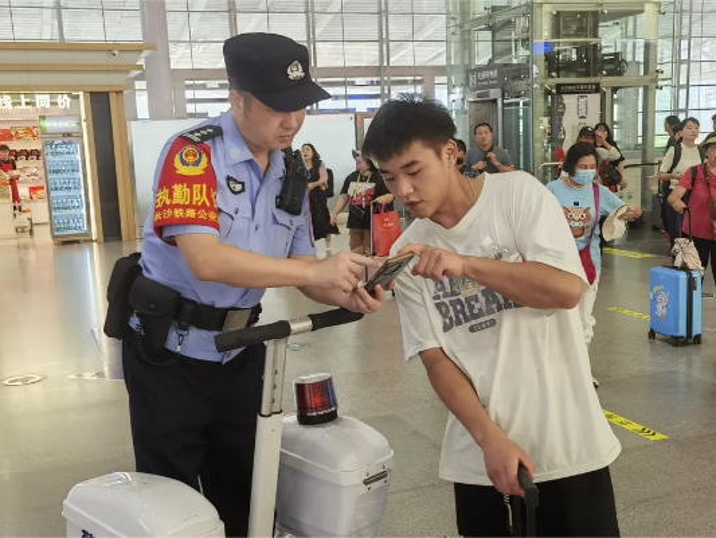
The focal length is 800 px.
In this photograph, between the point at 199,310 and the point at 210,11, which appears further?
the point at 210,11

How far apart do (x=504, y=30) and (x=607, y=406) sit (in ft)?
34.3

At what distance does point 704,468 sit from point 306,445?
249cm

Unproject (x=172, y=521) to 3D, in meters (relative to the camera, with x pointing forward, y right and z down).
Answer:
(1.56, -0.36, 0.49)

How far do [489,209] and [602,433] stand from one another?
0.55 metres

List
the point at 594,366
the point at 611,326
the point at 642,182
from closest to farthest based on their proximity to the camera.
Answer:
1. the point at 594,366
2. the point at 611,326
3. the point at 642,182

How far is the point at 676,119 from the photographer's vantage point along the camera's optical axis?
437 inches

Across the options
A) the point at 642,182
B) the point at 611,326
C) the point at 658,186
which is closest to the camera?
the point at 611,326

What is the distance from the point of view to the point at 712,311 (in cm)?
674

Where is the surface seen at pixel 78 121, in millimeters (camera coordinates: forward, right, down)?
(14411, -5053, -2660)

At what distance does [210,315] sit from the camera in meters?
1.90

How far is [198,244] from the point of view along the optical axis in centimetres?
170

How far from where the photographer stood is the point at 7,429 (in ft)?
14.8

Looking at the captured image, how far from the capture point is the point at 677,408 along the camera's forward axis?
444 cm

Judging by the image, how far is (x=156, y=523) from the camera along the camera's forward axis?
1.54m

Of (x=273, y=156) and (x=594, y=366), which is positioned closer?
(x=273, y=156)

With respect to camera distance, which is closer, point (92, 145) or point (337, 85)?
point (92, 145)

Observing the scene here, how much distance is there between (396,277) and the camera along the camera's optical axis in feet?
5.78

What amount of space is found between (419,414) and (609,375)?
1.43 metres

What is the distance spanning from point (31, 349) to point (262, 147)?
521 centimetres

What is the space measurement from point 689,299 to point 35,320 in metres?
5.69

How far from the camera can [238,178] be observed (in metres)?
1.88

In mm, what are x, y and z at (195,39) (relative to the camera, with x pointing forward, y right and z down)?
(18197, -3713, -5231)
